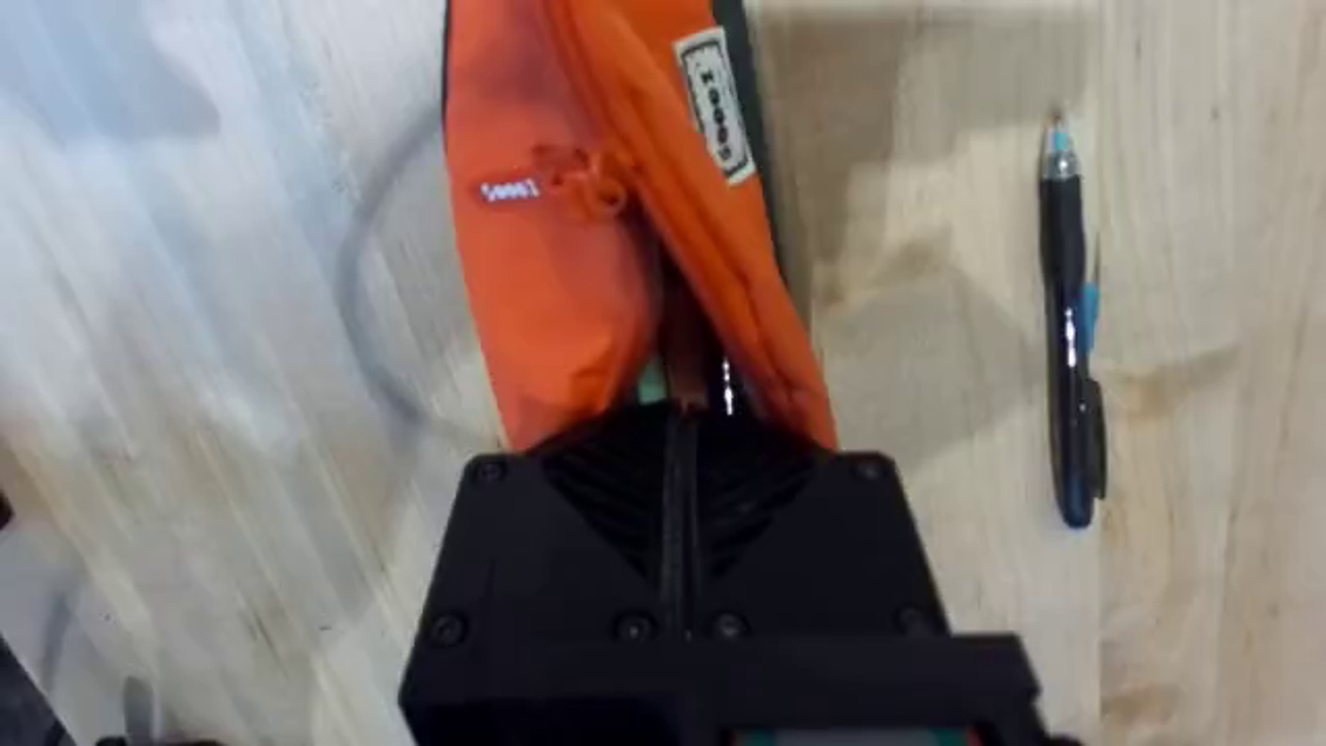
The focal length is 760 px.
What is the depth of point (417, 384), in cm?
27.0
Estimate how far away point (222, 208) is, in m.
0.247
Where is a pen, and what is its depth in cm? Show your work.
Location: (1070, 291)
Edge pixels: (1062, 118), (1082, 526)
Size in the image = sqrt((1082 - 1062)**2 + (526 - 118)**2) = 408 px
True size ~ 14.2 cm
Distance = focal length * true size / size in the image = 760 * 14.2 / 408 = 26.5 cm
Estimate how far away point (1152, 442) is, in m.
0.269
